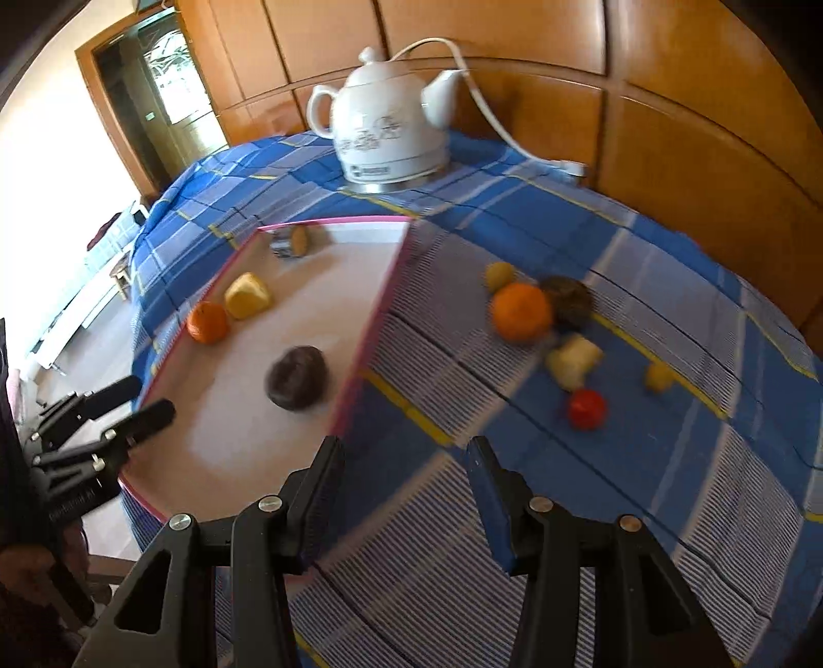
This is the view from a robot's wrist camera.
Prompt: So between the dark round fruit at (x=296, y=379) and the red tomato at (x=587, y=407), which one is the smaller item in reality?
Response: red tomato

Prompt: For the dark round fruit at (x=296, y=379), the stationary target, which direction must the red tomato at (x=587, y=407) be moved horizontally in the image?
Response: left

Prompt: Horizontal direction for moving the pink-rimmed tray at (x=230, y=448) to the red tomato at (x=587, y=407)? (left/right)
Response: right

